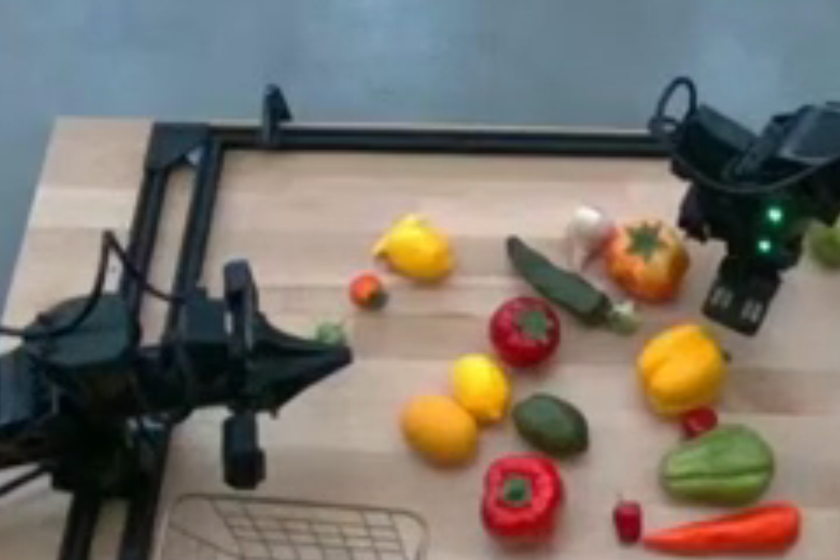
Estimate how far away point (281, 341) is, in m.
0.905
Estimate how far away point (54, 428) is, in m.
0.851
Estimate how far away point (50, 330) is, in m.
0.800
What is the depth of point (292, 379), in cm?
89.2
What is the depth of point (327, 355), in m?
0.912
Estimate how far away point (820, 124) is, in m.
0.873
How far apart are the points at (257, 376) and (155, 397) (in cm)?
7.9
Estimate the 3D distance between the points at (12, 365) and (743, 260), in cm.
62.4
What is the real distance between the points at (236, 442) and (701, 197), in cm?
46.3
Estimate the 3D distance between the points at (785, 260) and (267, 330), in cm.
46.2
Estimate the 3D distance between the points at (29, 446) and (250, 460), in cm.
18.3
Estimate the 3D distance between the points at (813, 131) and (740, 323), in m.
0.208
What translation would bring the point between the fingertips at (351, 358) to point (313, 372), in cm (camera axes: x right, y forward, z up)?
-2.7, -2.0, -1.1
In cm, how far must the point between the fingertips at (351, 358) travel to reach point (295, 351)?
4.5
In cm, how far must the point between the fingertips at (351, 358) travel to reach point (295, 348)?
4.6
